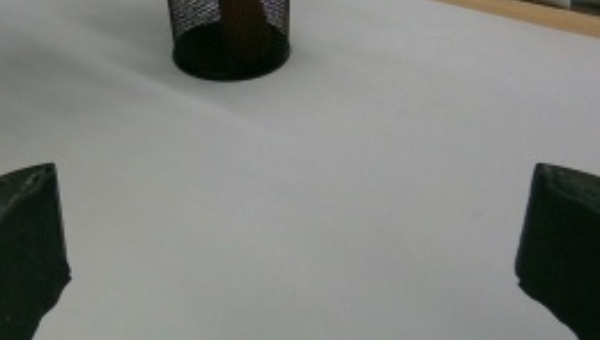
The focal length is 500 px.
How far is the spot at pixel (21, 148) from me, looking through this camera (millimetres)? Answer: 262 millimetres
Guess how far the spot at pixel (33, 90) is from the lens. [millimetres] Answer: 308 millimetres
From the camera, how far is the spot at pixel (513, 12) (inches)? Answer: 17.6 inches
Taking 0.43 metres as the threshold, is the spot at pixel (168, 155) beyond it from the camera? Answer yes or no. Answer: no
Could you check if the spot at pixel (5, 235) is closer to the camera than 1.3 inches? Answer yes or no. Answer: no
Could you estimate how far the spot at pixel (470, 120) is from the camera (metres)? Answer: 0.292 metres
